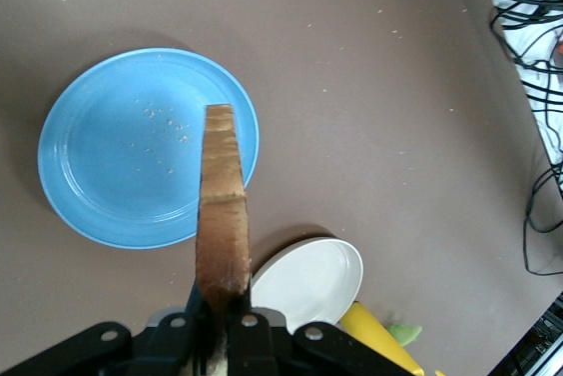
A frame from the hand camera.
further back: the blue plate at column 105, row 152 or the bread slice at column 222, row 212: blue plate
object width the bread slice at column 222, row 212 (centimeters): 1.7
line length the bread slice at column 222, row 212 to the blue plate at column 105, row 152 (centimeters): 24.1
